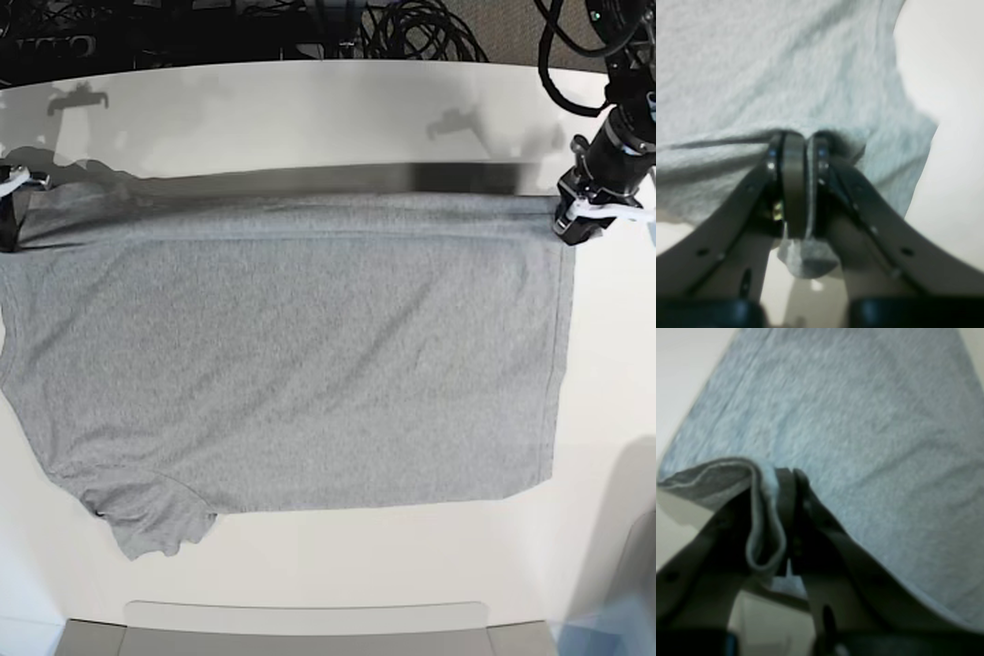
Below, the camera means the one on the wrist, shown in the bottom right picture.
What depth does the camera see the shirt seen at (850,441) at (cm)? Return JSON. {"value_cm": 27}
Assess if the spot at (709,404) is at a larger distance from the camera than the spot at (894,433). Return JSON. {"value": false}
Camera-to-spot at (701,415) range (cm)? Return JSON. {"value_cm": 18}
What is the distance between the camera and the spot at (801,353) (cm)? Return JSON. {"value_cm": 23}
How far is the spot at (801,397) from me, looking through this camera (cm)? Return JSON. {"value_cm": 23}
